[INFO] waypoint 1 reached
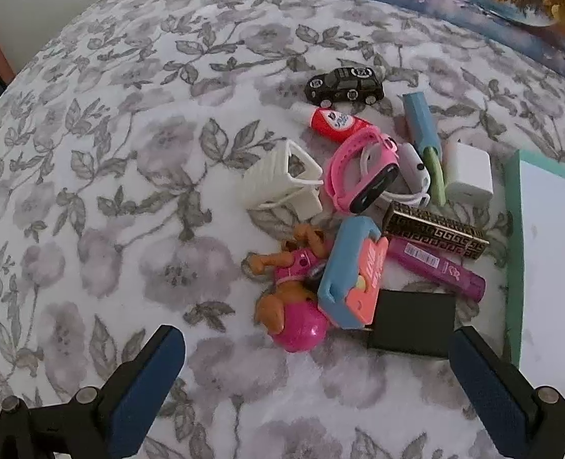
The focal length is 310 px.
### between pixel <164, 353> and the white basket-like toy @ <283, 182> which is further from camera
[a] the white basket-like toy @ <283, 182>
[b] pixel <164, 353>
[a]

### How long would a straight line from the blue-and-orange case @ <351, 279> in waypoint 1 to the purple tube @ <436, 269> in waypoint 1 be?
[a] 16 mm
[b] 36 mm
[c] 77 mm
[c]

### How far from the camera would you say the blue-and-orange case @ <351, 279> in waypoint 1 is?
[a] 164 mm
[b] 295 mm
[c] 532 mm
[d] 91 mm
[a]

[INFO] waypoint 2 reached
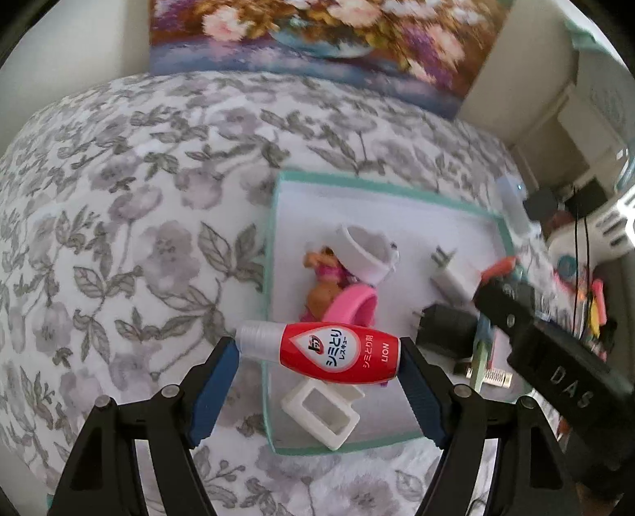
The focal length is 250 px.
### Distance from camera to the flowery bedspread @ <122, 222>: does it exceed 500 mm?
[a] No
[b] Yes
[a]

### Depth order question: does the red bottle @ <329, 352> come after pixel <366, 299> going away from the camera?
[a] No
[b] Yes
[a]

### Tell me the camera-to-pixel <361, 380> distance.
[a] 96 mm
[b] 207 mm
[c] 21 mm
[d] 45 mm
[a]

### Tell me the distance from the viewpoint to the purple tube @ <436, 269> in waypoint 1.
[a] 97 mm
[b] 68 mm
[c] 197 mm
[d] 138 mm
[c]

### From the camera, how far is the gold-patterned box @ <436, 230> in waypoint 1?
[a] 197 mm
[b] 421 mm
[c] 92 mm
[a]

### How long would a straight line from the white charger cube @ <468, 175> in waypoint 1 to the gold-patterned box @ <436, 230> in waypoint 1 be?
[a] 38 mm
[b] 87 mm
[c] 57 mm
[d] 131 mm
[c]

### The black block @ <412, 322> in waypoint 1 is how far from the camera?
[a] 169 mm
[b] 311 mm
[a]

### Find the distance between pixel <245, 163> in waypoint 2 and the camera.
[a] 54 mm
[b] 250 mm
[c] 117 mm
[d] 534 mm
[b]

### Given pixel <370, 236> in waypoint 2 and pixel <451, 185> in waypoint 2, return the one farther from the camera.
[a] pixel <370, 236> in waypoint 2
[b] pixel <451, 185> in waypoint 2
[b]

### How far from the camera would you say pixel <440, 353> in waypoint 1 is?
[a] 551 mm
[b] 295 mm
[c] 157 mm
[c]

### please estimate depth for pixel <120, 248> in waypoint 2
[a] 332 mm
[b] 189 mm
[b]

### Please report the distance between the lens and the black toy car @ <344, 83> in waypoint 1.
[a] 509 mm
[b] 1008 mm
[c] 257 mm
[c]

